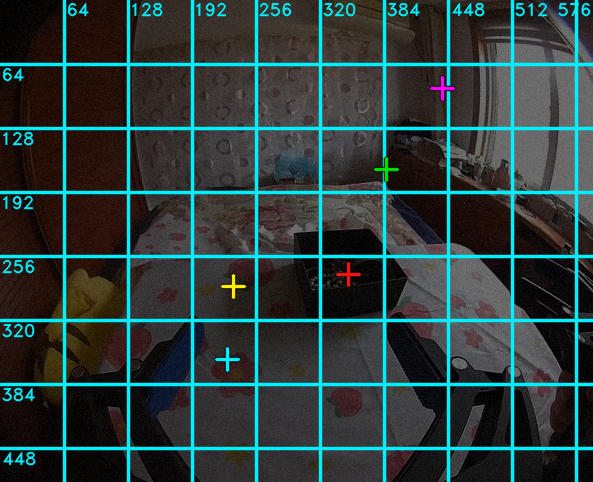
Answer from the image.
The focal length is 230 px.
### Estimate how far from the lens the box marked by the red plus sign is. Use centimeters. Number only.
31.2

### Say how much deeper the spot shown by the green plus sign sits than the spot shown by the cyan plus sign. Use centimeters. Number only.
191.3

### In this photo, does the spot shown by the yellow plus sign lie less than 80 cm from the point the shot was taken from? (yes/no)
yes

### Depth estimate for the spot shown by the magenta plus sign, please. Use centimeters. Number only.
136.0

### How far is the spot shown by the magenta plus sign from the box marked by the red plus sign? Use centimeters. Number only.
225.8

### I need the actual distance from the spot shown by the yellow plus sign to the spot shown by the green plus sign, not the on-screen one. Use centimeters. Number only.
227.6

